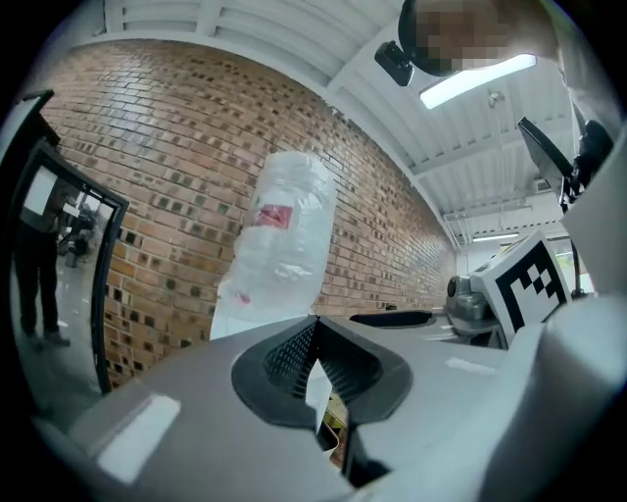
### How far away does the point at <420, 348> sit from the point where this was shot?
5.7 cm

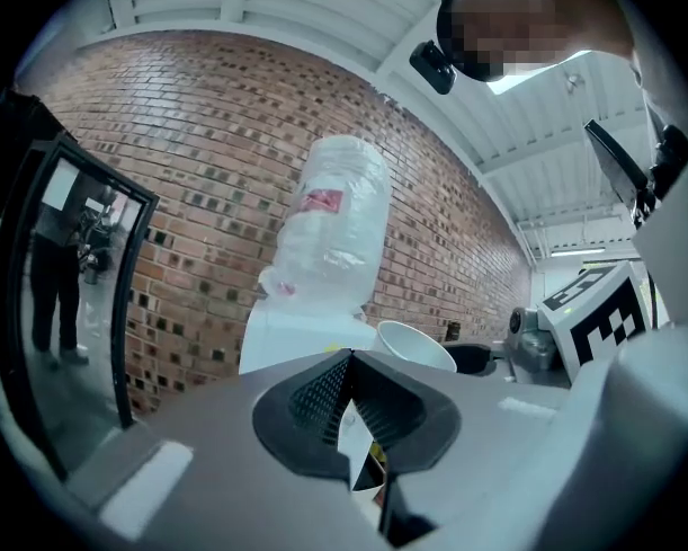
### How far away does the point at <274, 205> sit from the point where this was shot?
60.5 cm

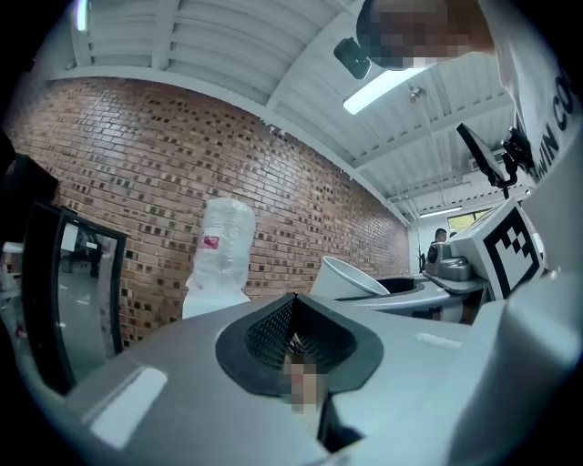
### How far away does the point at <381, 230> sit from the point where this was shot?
230.6 cm

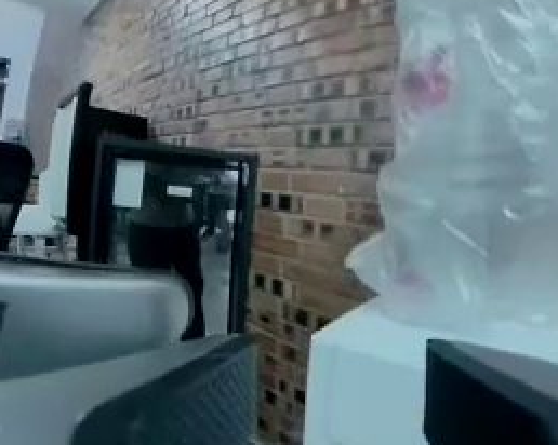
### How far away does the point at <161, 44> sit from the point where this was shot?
142.2 cm

